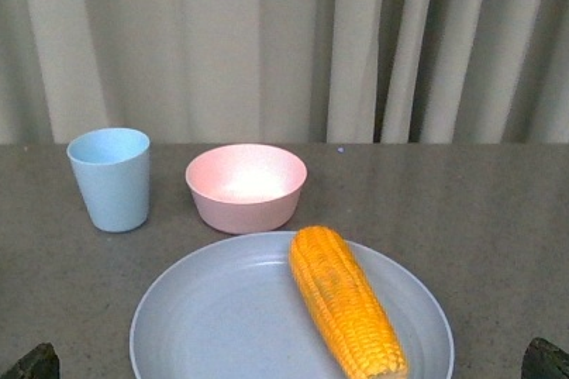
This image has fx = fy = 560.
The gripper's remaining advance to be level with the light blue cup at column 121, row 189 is 39.3cm.
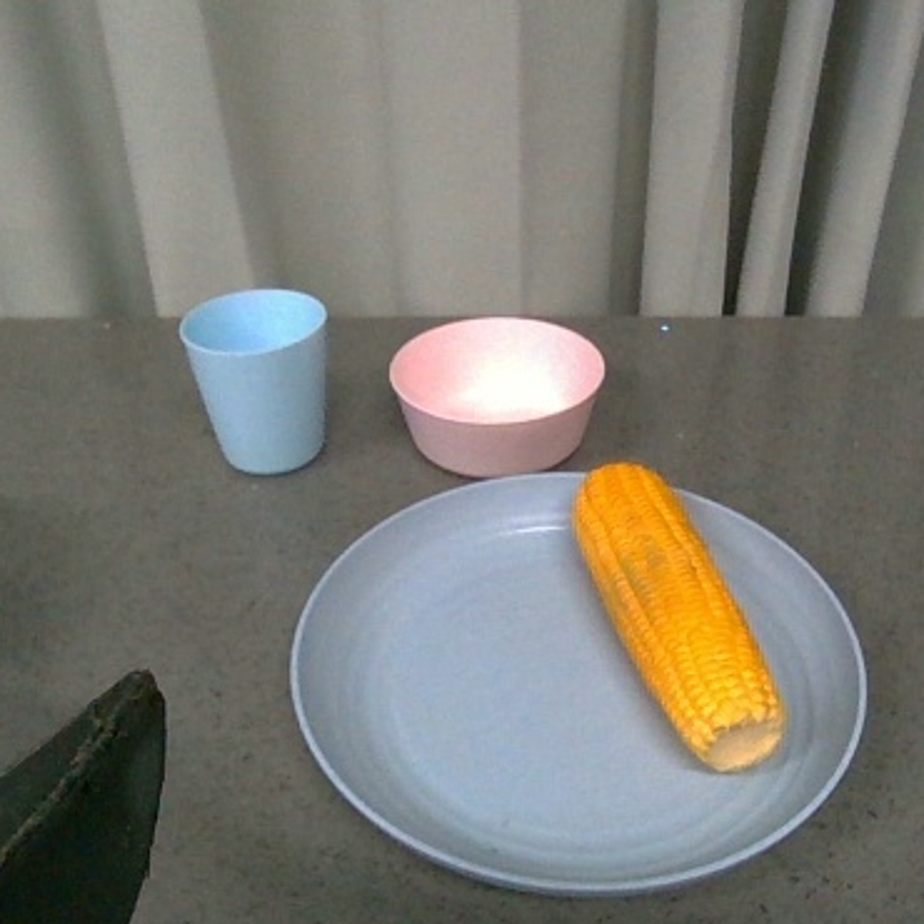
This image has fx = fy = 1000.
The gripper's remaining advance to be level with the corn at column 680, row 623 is 22.5cm.
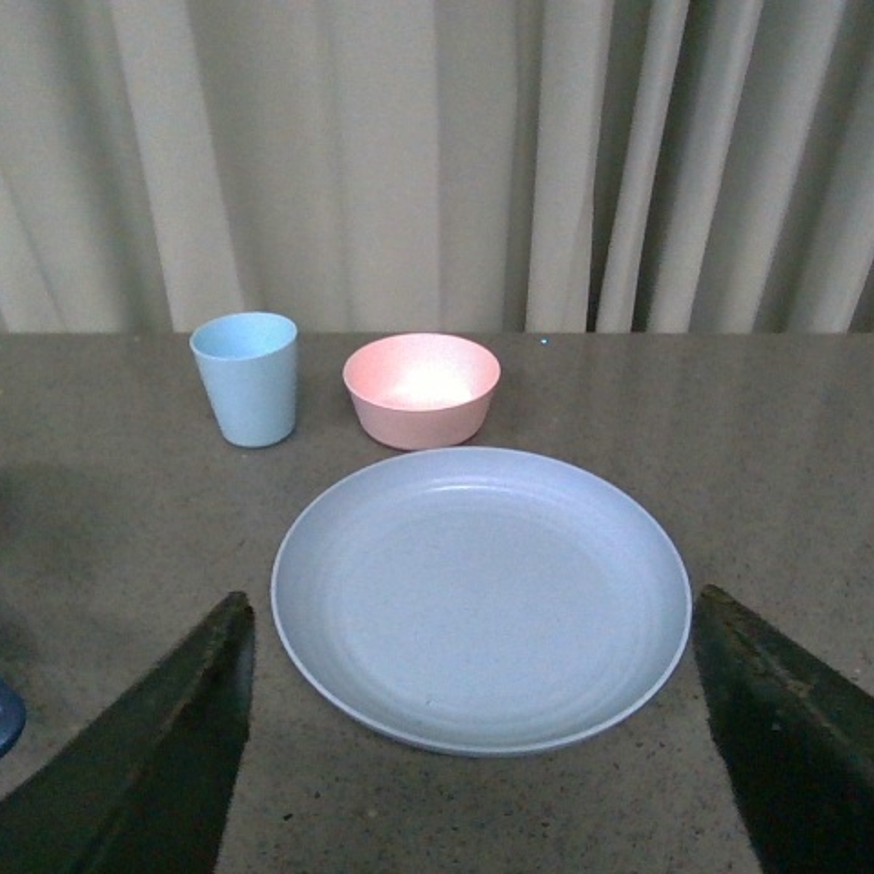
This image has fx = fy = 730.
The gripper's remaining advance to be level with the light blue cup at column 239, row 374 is 38.6cm.
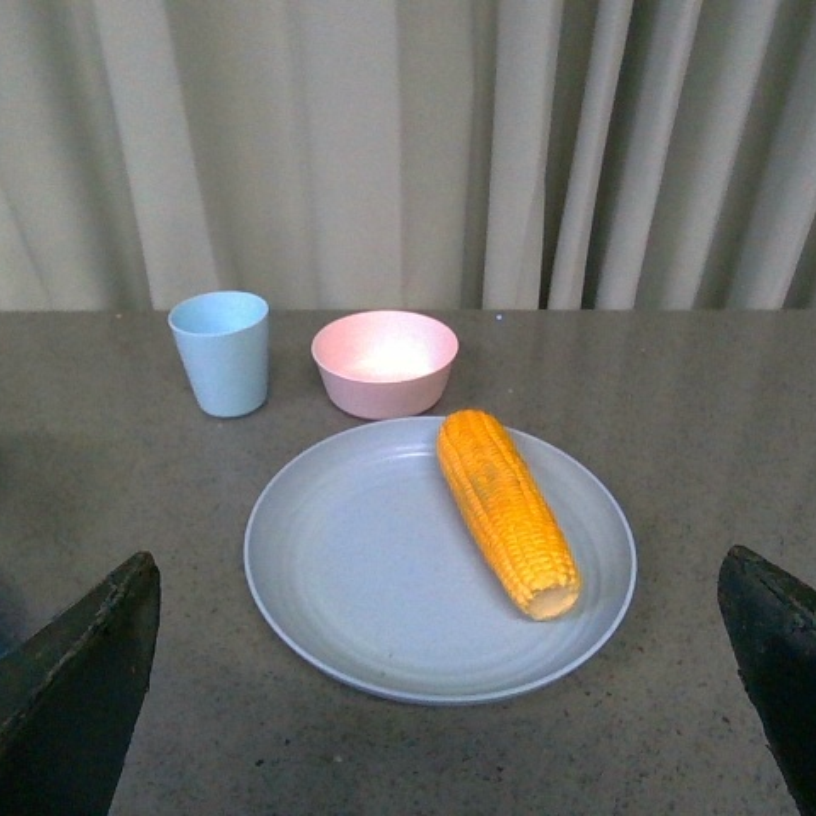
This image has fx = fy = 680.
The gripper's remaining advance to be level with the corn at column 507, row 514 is 22.7cm.
